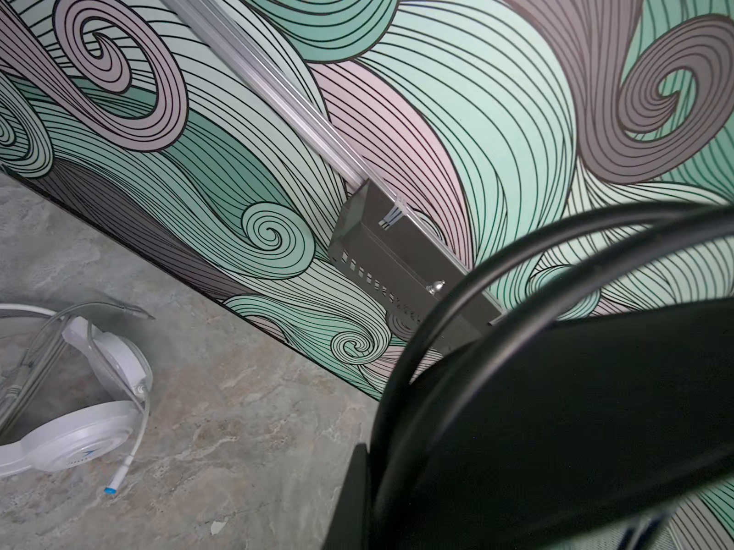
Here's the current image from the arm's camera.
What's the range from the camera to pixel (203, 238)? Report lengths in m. Its depth is about 0.564 m.
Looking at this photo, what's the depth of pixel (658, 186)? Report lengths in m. Depth: 0.430 m.
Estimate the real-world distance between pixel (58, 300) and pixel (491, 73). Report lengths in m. They're about 0.650 m apart.
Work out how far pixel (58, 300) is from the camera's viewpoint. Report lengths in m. Around 0.450 m.
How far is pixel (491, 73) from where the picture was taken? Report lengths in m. That's 0.376 m.
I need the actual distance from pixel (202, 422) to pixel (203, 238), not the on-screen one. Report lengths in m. Straight line: 0.290 m.
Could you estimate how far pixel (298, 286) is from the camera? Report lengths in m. About 0.615 m from the camera.
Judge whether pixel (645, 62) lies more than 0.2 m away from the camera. Yes.
